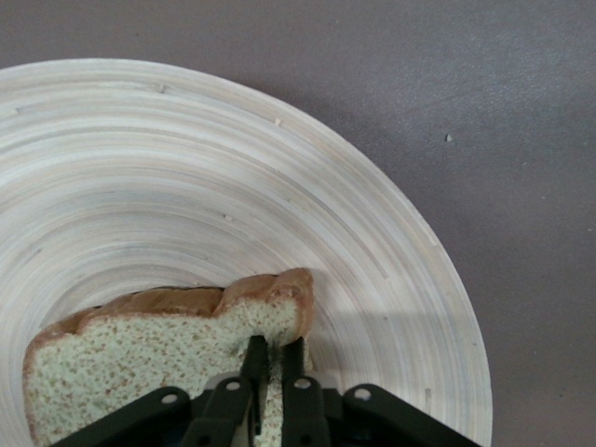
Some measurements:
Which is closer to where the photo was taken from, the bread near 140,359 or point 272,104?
point 272,104

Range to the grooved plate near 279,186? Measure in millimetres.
138

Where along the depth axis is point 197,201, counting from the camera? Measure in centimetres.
15.1

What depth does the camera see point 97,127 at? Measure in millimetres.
137

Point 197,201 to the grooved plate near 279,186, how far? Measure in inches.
1.5

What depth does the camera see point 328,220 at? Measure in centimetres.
13.9

